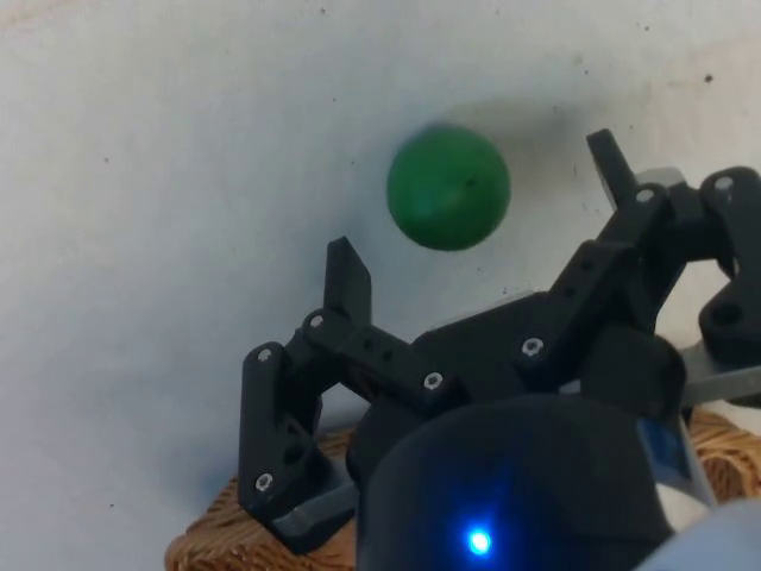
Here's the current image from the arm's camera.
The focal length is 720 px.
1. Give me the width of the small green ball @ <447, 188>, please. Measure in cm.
4.3 cm
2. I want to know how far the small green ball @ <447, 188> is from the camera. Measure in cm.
23.8 cm
